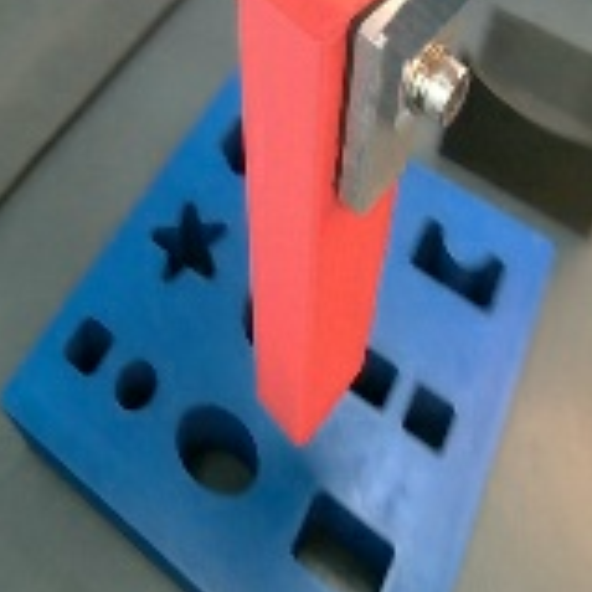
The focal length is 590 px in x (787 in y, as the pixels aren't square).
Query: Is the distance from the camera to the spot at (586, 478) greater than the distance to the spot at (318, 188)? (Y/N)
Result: Y.
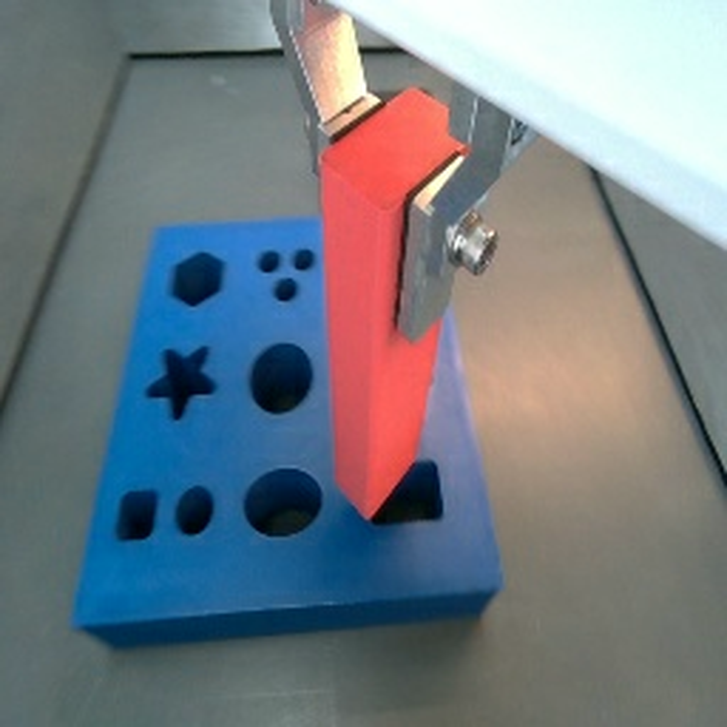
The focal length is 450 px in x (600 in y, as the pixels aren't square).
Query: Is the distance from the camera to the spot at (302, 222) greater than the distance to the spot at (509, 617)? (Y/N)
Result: Y.
